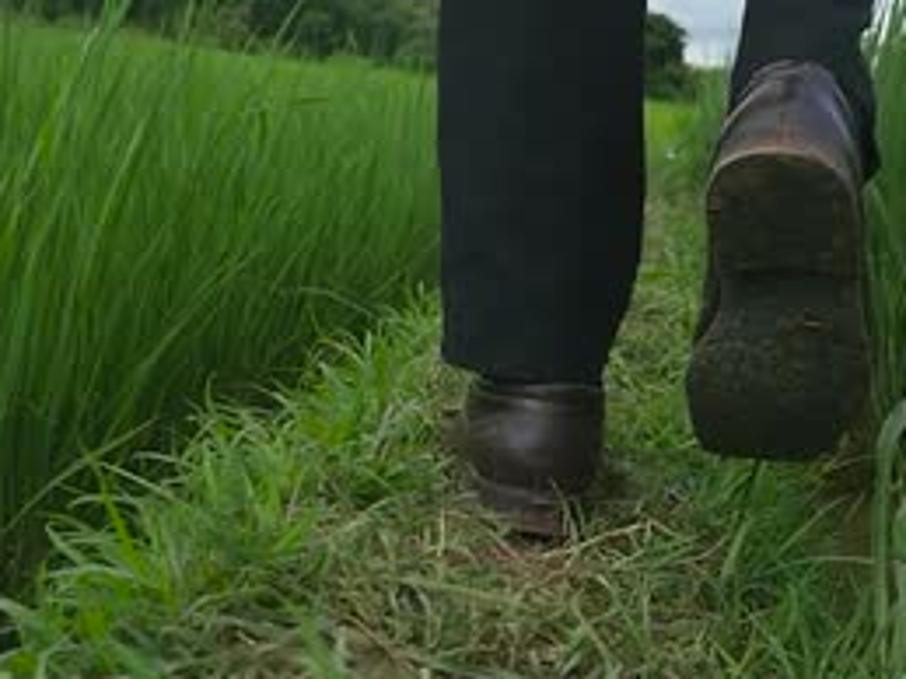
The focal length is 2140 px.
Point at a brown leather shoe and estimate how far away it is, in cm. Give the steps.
Location: (781, 274)
Edges: (771, 456), (795, 64)
Size in pixels = √((795 - 771)² + (456 - 64)²) = 393 px
True size ≈ 24.0 cm
Depth = focal length × true size / size in pixels = 2140 × 24.0 / 393 = 130.7 cm
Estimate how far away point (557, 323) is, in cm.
144.8
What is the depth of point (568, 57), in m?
1.43
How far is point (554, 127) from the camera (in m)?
1.43
